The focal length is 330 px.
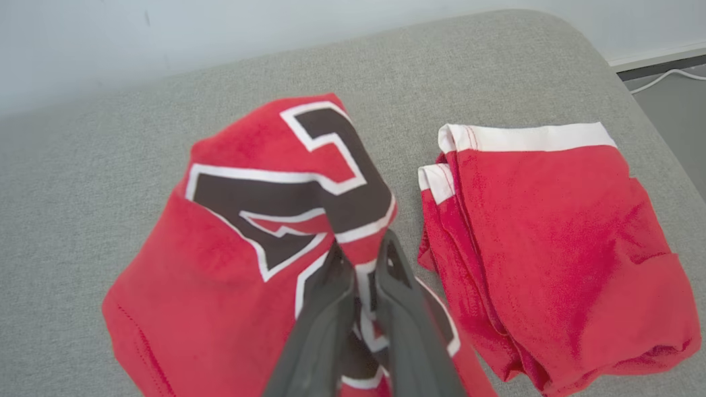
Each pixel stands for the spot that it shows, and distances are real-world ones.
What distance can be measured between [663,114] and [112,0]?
3.257 ft

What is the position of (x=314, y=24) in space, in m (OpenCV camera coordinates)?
(-0.051, -0.234, 0.450)

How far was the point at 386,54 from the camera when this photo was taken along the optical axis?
330 millimetres

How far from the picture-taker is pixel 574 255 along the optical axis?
18.6 centimetres

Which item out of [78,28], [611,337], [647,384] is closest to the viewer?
[611,337]

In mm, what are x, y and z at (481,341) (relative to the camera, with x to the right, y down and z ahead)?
(70, 78, 173)

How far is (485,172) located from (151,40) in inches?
17.69

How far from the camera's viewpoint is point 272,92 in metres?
0.32

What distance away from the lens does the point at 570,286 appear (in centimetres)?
17.6

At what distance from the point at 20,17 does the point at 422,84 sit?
0.45m

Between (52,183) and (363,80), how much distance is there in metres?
0.28

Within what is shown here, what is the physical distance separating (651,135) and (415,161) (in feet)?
0.70

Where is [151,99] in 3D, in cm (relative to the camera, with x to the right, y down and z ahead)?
(-19.8, -9.8, 33.8)

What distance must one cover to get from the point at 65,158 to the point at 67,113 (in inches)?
2.79

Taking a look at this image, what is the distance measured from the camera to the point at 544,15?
36.9cm

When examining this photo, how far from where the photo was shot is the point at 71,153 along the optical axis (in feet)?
1.02

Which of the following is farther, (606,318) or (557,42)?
(557,42)

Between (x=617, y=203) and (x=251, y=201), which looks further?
(x=617, y=203)

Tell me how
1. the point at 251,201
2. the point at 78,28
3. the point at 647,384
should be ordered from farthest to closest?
the point at 78,28
the point at 647,384
the point at 251,201

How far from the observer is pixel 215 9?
41.3 cm

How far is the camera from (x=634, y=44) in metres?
0.57

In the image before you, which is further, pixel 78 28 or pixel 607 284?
pixel 78 28

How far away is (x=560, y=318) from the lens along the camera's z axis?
165 millimetres
